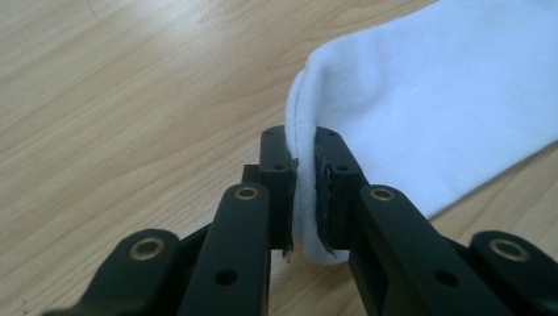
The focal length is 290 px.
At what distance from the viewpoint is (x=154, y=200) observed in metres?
0.13

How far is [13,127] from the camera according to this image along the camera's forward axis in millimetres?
151

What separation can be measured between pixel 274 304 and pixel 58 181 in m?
0.12

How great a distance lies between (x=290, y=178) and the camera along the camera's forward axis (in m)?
0.08

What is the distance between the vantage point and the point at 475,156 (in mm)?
108

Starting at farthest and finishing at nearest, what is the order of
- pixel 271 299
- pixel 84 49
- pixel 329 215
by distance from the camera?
1. pixel 84 49
2. pixel 271 299
3. pixel 329 215

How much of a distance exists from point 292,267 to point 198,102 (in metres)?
0.09

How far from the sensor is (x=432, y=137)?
0.11 metres

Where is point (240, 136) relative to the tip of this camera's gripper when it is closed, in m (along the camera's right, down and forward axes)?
(-0.023, -0.006, 0.029)

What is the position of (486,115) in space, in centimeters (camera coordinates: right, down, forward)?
(8.4, -1.8, 11.6)

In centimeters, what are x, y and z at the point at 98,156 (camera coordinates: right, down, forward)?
(-8.9, -0.1, 14.0)

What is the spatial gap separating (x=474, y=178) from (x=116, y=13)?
21.3cm

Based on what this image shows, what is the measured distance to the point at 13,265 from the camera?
0.12m

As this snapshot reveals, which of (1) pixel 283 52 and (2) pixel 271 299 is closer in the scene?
(2) pixel 271 299

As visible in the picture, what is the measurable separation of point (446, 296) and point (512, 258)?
2.1cm

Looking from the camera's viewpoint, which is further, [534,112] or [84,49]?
[84,49]

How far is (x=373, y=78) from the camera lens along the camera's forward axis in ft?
0.41

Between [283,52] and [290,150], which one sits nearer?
[290,150]

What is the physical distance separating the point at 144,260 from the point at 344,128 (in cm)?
8.8

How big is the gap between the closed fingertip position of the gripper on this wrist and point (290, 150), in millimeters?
11

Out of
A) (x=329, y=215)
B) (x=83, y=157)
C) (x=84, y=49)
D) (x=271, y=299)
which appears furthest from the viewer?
(x=84, y=49)

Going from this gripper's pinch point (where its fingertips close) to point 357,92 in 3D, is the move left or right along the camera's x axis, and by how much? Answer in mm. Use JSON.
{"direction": "right", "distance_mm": 28}

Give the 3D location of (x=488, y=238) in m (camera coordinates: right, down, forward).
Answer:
(0.045, 0.017, 0.060)

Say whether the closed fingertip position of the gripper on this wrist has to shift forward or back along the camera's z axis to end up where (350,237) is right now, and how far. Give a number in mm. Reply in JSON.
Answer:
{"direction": "back", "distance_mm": 24}

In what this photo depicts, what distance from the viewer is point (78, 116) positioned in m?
0.15

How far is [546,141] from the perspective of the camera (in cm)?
11.2
